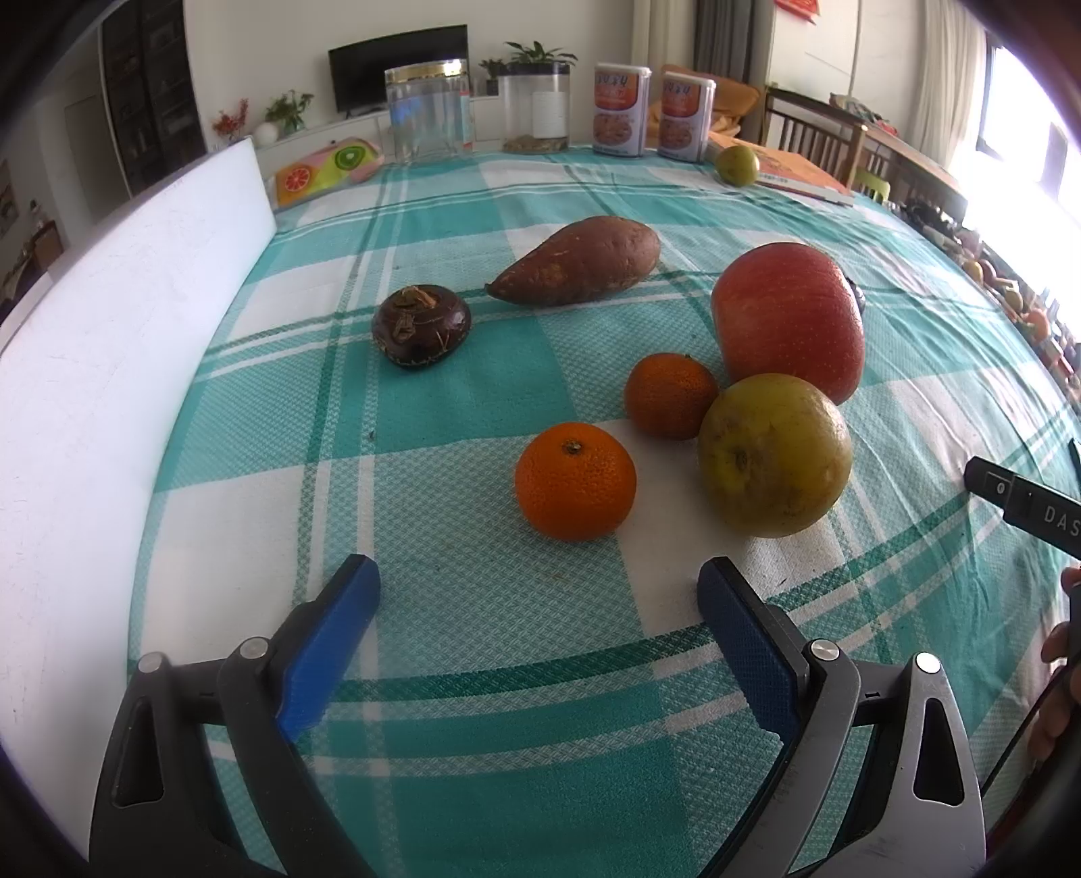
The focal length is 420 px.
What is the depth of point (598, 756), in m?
0.08
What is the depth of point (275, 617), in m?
0.10
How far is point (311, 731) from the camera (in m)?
0.08
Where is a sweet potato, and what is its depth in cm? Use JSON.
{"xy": [577, 261], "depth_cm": 17.4}
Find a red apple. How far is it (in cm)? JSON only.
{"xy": [788, 320], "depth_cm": 11.1}
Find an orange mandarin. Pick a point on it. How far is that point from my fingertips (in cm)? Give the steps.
Where the fingertips would meet: at (534, 555), depth ≈ 13.1 cm
Orange mandarin: at (575, 481), depth ≈ 10.8 cm
Forward = object depth − fingertip depth = 10.8 − 13.1 = -2.3 cm
Right of the fingertips ≈ 1.1 cm
Down from the fingertips ≈ -2.6 cm
Total distance = √(forward² + right² + down²) = √((-2.3)² + 1.1² + (-2.6)²) = 3.6 cm
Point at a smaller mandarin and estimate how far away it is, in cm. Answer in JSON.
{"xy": [668, 395], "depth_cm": 12.8}
